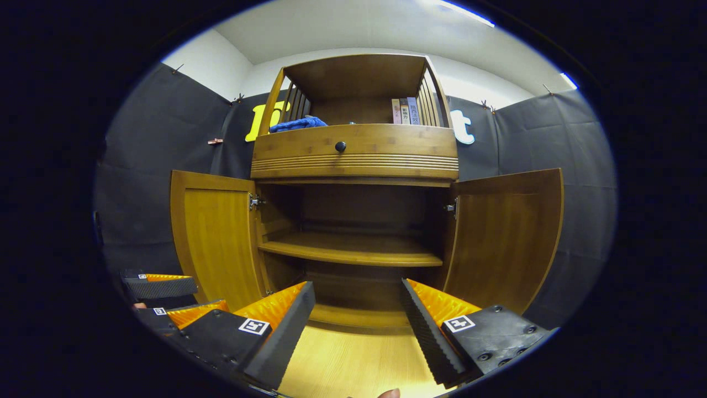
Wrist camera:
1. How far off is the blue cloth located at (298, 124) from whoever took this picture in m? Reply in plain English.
Around 0.473 m.
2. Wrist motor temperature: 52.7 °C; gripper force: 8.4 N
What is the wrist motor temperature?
The wrist motor temperature is 52.7 °C.
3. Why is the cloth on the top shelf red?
The cloth on the top shelf is blue, not red.
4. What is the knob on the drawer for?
Pulling the drawer open
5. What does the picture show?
A wide-angle view of a wooden cabinet with its two doors open, with black and orange gripper fingers in front of it.
